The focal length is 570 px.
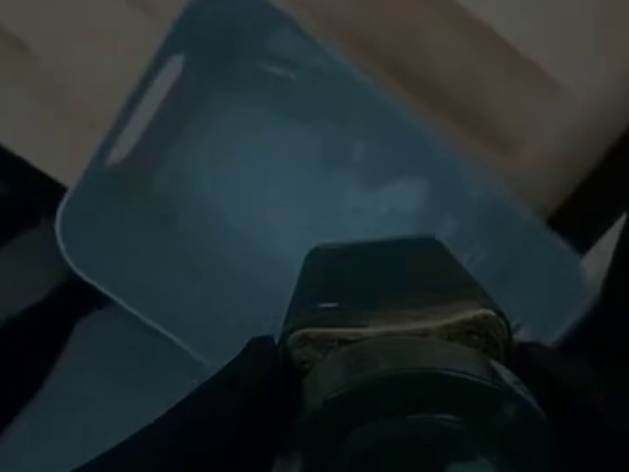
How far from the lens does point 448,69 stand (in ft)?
0.919

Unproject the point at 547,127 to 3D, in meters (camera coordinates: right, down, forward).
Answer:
(0.116, -0.054, 0.281)

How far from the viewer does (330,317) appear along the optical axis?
3.95 inches

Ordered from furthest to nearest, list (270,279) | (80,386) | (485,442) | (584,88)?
1. (80,386)
2. (270,279)
3. (584,88)
4. (485,442)

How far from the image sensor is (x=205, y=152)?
31.1cm

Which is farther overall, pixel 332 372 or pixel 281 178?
pixel 281 178

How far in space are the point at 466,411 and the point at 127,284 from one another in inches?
8.13

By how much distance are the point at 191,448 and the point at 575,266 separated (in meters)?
0.204

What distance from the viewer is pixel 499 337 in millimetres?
97

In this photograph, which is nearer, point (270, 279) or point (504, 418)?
point (504, 418)

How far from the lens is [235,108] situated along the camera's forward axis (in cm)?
30.1

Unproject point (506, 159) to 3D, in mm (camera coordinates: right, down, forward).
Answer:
(98, -39, 289)

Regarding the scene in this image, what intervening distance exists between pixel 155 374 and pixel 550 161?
0.867 feet

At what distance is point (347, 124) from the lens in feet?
0.966

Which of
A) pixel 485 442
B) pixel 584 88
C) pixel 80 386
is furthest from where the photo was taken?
pixel 80 386

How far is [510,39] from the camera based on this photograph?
271mm

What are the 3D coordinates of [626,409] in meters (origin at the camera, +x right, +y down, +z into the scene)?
(0.041, 0.023, 0.071)

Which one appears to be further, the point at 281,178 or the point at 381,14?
the point at 281,178

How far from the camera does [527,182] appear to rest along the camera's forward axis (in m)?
0.291

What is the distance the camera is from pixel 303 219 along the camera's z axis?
31.3 centimetres

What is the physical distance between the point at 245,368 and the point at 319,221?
22.3 cm

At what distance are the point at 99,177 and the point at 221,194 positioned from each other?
0.277ft
